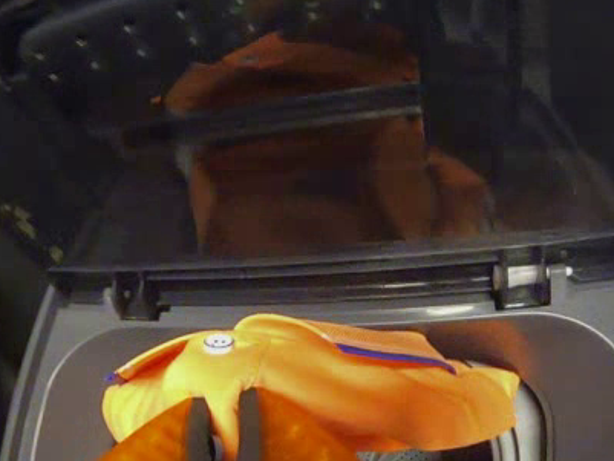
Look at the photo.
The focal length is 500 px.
Is it the case that the washing machine seen at <608, 428> lies farther from the camera than pixel <51, 446>? Yes or no? No
In this picture, how far from the camera is pixel <48, 334>? (Unit: mm) Roughly is fine. Say it as you would aloud. Three hundred millimetres
distance from camera to pixel <261, 242>? (Unit: mm) Roughly is fine. Say it as you would aloud. Two hundred fifty-three millimetres
I need to know which is nearer the camera, pixel <490, 300> or pixel <426, 186>. Pixel <426, 186>
